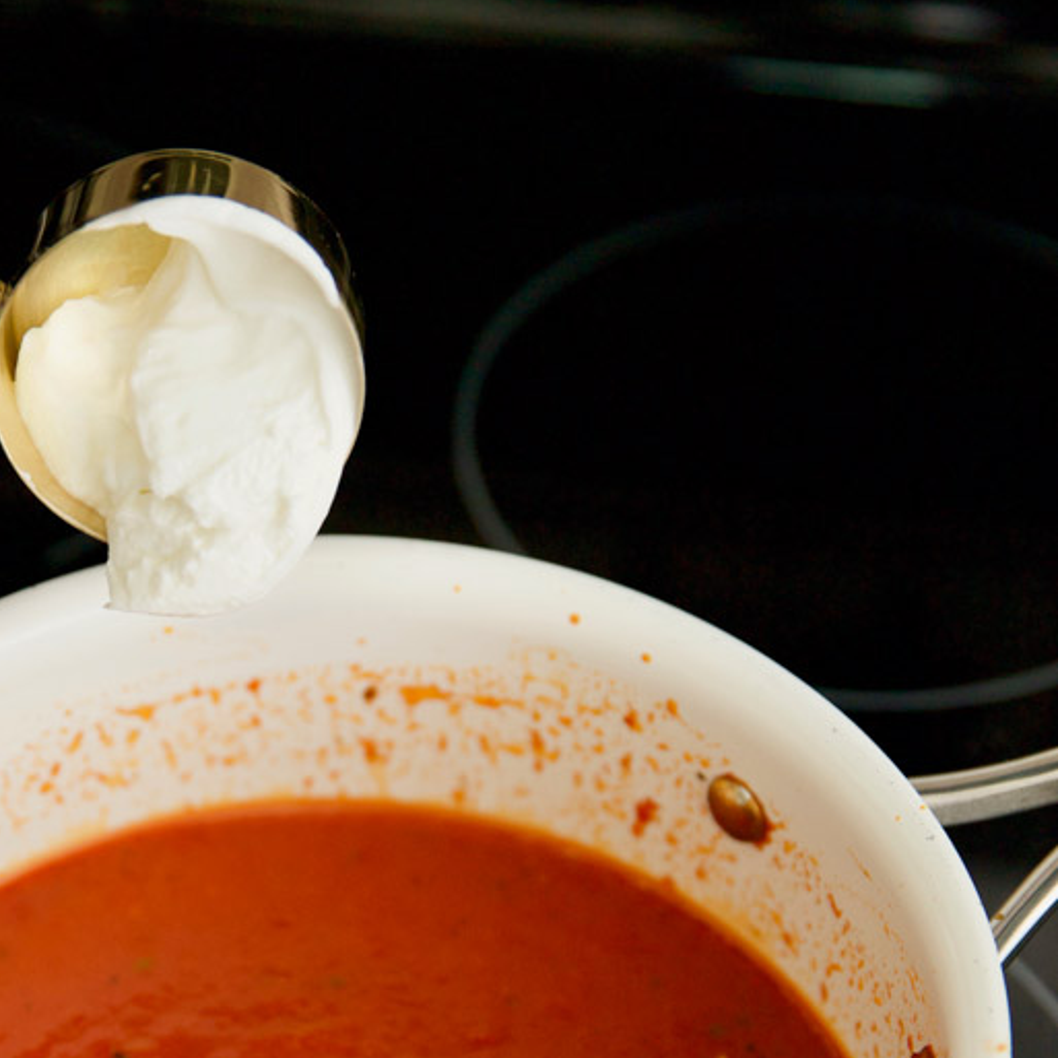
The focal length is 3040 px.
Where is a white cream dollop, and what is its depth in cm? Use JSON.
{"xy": [199, 407], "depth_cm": 45.8}
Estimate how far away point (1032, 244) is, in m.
0.605
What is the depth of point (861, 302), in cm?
60.0
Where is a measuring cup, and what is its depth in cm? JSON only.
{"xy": [62, 281], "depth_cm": 45.4}
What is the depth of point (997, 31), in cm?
59.3
